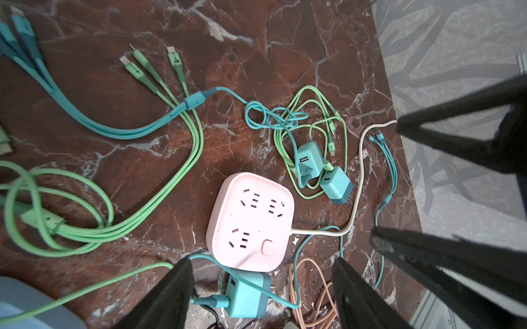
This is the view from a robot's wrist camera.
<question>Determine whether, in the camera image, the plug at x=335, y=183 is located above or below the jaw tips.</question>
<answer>above</answer>
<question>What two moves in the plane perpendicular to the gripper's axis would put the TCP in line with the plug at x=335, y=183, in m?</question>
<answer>right: 0.120 m and down: 0.068 m</answer>
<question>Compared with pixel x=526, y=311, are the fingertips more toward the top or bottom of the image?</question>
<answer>top</answer>
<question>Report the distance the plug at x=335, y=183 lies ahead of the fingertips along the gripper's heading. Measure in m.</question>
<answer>approx. 0.184 m</answer>
